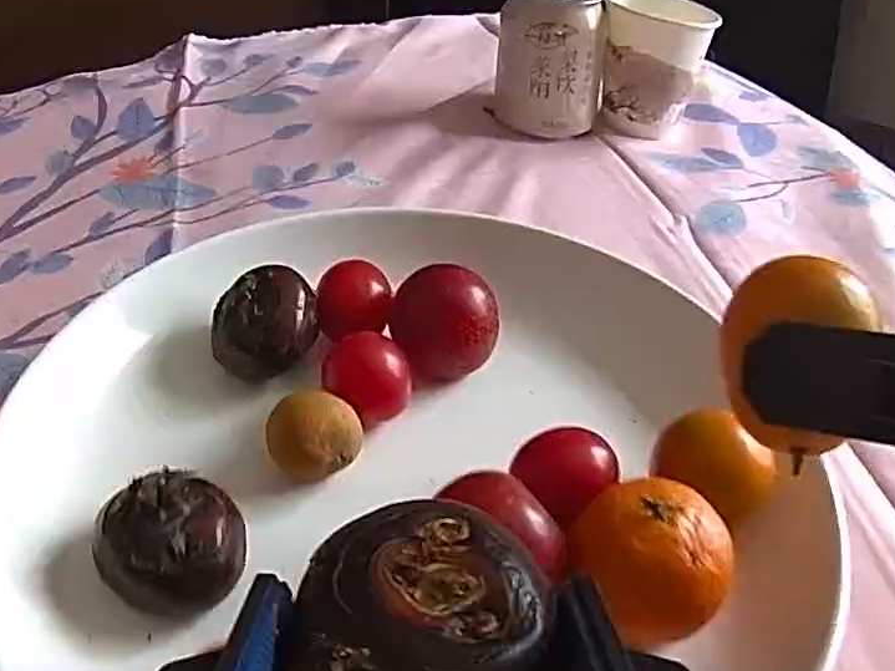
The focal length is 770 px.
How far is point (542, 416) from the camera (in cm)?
26.6
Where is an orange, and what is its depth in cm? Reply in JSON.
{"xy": [650, 540], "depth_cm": 18.4}
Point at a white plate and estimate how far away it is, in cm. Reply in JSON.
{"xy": [608, 349], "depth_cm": 28.4}
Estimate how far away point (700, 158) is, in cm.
42.7
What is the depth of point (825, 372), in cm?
11.8
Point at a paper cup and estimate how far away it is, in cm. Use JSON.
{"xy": [656, 34], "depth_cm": 39.8}
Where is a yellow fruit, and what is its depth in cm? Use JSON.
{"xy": [310, 427], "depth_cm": 22.6}
